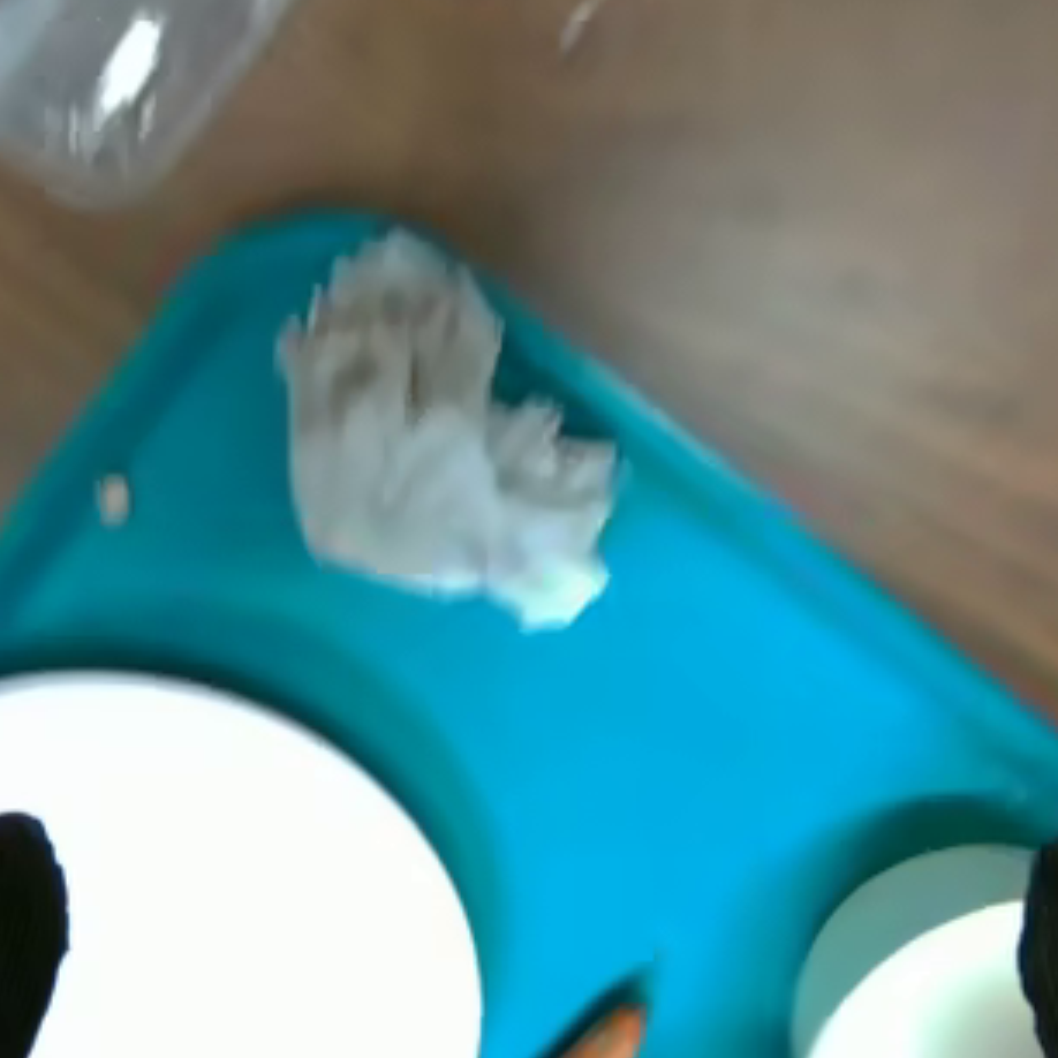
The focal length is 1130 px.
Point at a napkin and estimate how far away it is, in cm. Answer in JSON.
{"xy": [440, 461], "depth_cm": 24.9}
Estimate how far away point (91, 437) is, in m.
0.271
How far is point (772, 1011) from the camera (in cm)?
32.3
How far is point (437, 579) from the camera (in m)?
0.263
